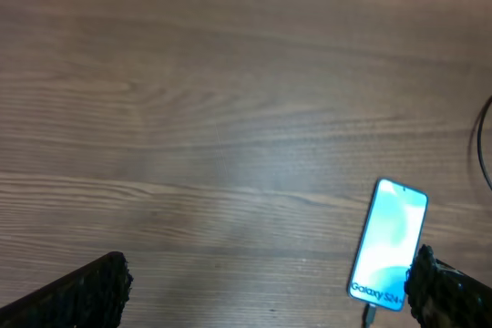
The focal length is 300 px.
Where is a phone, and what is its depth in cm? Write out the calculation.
Position in the image: (389, 240)
Opposite edges: (374, 304), (402, 185)
Apparent span = sqrt((402 - 374)**2 + (304 - 185)**2) = 122 px
True span ~ 15.9 cm
Distance = focal length * true span / apparent span = 300 * 15.9 / 122 = 39.1 cm
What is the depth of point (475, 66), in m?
0.458
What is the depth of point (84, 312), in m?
0.076
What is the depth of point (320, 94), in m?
0.411
